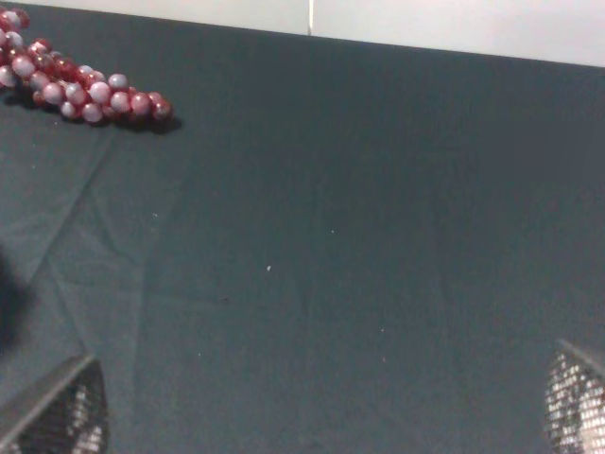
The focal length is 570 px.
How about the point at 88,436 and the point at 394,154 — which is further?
the point at 394,154

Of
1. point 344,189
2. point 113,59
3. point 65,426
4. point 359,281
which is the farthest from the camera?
point 113,59

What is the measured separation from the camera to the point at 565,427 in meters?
0.11

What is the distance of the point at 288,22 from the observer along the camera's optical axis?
0.68 m

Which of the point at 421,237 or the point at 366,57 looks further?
the point at 366,57

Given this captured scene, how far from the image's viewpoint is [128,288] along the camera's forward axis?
0.43m

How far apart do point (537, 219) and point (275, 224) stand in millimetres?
223

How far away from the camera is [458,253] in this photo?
46.2 centimetres

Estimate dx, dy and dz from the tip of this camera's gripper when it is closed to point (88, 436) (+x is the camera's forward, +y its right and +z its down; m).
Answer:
(-0.014, -0.044, 0.007)

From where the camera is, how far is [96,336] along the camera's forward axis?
1.317 feet

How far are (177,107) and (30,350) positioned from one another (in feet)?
0.92

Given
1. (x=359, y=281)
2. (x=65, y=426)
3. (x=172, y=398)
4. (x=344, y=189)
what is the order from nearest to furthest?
(x=65, y=426), (x=172, y=398), (x=359, y=281), (x=344, y=189)

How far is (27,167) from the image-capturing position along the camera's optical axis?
1.668 feet

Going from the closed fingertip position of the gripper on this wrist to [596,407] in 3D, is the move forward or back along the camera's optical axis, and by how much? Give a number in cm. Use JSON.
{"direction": "back", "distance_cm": 1.8}

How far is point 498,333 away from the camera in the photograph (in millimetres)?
414

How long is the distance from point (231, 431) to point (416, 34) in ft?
1.64

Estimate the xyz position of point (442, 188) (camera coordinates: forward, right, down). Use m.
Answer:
(0.511, 0.128, -0.038)

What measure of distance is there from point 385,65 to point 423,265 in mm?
280

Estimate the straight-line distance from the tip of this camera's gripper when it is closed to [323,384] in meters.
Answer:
0.27

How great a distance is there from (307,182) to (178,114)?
0.511 ft

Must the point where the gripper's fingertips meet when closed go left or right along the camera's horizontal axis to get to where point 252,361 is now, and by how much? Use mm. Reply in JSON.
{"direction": "left", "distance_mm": 37}

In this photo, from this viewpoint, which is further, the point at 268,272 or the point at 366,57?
the point at 366,57

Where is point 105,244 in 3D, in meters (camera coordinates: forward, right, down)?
(0.455, -0.155, 0.011)

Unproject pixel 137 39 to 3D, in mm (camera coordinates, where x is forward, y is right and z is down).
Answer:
(651, -184, -217)

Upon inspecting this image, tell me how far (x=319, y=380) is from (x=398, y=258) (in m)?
0.12

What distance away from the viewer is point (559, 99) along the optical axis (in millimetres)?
605

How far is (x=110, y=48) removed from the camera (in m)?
0.64
